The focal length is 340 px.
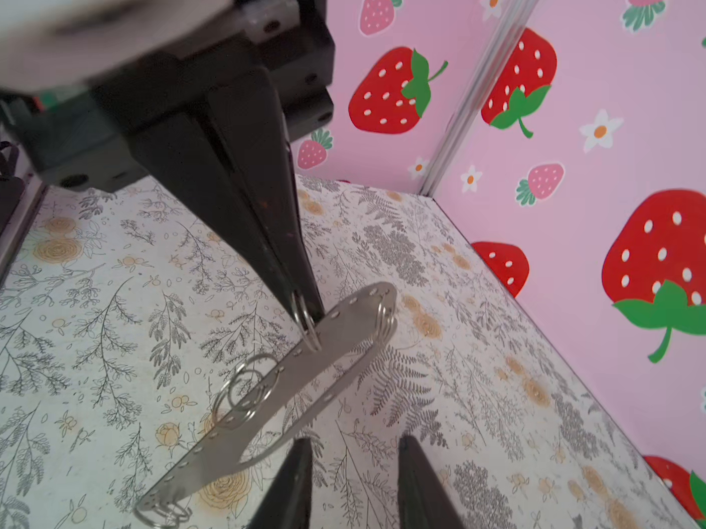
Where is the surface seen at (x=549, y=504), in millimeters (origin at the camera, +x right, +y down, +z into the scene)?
(207, 237, 352)

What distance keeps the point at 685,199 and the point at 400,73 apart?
513mm

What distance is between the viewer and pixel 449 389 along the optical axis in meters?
0.416

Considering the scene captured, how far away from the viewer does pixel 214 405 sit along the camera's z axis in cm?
30.1

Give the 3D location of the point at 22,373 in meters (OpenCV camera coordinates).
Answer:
(-0.266, 0.082, 0.271)

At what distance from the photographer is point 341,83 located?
2.198ft

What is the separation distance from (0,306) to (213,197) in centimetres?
33.9

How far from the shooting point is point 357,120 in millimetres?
727

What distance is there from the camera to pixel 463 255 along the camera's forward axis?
691 millimetres

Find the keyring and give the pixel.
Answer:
(296, 389)

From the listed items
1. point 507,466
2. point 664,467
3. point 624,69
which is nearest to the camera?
point 507,466

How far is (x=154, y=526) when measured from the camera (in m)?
0.227

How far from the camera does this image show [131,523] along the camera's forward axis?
0.230 metres

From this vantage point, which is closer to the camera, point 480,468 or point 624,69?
point 480,468

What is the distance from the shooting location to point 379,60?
664mm

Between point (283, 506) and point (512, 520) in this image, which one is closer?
point (283, 506)

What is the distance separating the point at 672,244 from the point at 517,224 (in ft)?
0.806

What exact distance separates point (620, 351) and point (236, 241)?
615mm
